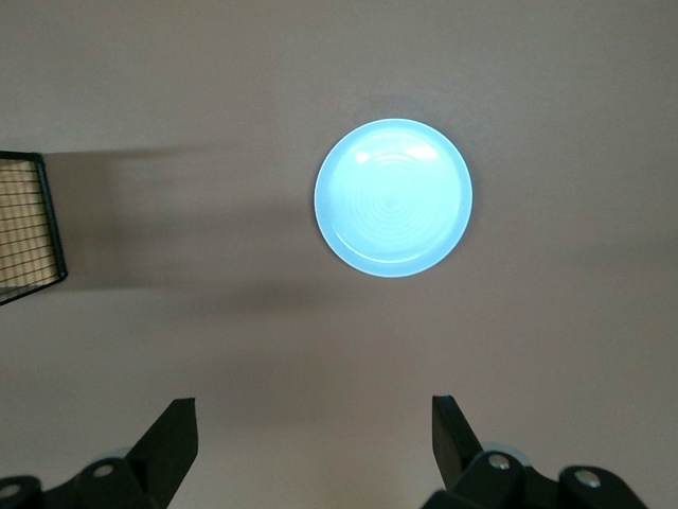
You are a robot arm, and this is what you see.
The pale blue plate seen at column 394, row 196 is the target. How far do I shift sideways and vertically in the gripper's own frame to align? 0.077 meters to the right and 0.092 meters up
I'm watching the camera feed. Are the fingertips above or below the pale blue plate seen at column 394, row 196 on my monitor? below
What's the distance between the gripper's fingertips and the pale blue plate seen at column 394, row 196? ~0.360 meters
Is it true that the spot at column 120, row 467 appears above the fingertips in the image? no
